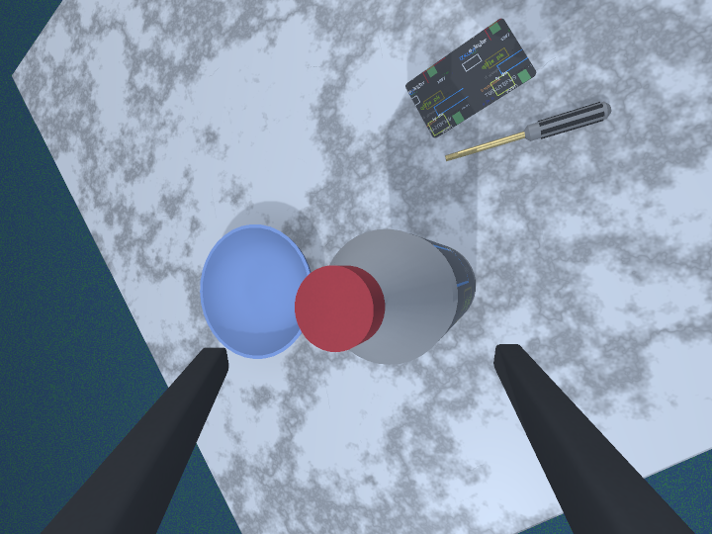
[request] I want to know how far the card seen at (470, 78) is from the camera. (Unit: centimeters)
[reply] Around 30.5 cm
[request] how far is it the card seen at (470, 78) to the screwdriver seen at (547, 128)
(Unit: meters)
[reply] Around 0.074 m
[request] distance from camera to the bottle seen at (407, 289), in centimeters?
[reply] Around 15.8 cm
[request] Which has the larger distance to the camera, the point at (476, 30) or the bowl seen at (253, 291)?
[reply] The bowl seen at (253, 291)
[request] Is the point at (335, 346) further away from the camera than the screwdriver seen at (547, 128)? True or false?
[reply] False
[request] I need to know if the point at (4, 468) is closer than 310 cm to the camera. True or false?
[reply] True
